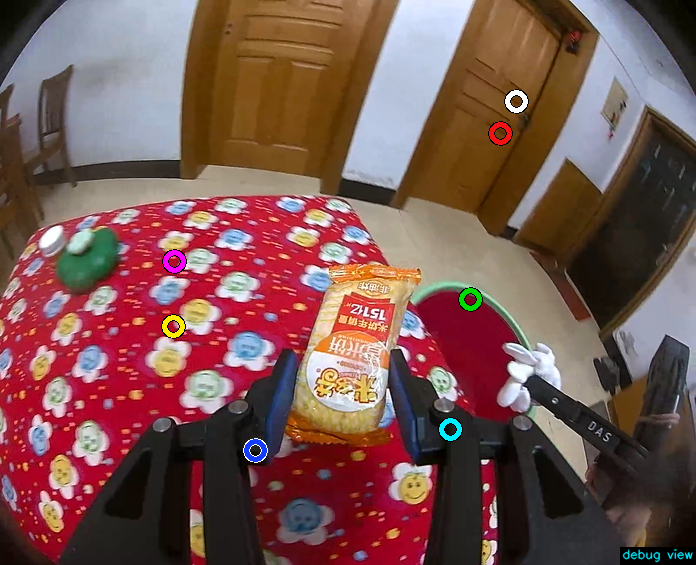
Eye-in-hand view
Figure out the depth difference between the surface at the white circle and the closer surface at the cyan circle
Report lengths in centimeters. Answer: ~117.9 centimeters
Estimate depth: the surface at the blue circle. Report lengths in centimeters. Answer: ~6.2 centimeters
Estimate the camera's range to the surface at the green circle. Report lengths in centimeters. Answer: ~39.4 centimeters
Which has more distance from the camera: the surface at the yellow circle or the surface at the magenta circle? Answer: the surface at the magenta circle
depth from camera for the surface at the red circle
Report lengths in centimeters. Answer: ~144.9 centimeters
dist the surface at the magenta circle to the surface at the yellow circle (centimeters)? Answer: ~8.5 centimeters
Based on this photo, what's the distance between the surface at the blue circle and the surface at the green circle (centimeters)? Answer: ~40.2 centimeters
